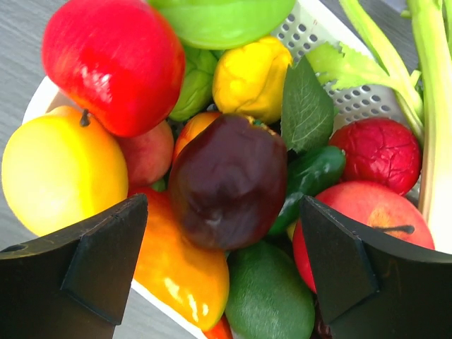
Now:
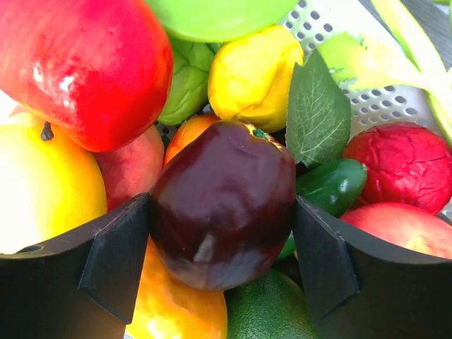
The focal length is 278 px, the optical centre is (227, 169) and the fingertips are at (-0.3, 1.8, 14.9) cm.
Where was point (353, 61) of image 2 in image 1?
[333, 65]
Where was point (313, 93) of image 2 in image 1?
[302, 92]
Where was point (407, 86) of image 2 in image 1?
[379, 85]
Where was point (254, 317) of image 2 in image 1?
[252, 278]
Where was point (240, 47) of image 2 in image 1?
[239, 53]
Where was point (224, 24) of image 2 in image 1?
[227, 35]
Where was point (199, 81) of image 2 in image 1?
[205, 82]
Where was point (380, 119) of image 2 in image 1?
[361, 116]
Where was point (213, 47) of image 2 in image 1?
[217, 54]
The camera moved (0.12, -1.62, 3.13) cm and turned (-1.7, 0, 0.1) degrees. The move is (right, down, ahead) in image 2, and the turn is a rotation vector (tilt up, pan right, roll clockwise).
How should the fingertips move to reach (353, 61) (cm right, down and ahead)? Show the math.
In image 1: (333, 65)
Lens distortion: small
Without the rotation = (333, 65) rotated by (1.7, 0, -0.1) degrees = (334, 55)
Disparity in x = 334 − 353 = -19 px
Pixels from centre = 334 − 227 = 107 px
Depth = (focal length × move right − pixels from centre × move ahead) ÷ disparity = (278 × 0.12 − 107 × 3.13) ÷ (-19) = (33.36 − 334.91) ÷ (-19) = -301.55 ÷ (-19) = 15.9 cm
Right of the camera ≈ 7.3 cm
Down from the camera ≈ -6.3 cm
Offset = (right, down, depth) − fingertips = (7.3, -6.3, 15.9) − (-0.3, 1.8, 14.9) = (7.6, -8.1, 1.0) cm
Between the fingers? no
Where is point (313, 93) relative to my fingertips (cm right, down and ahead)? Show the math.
In image 1: (302, 92)
Lens distortion: small, but there's too little parallax to triangulate reliably
Depth ≈ 16.0 cm
Right of the camera = (x − centre x) × depth ÷ focal length = (313 − 227) × 16.0 ÷ 278 = 4.9 cm
Down from the camera = (y − centre y) × depth ÷ focal length = (93 − 169) × 16.0 ÷ 278 = -4.4 cm
Offset = (right, down, depth) − fingertips = (4.9, -4.4, 16.0) − (-0.3, 1.8, 14.9) = (5.2, -6.2, 1.1) cm
Between the fingers? no
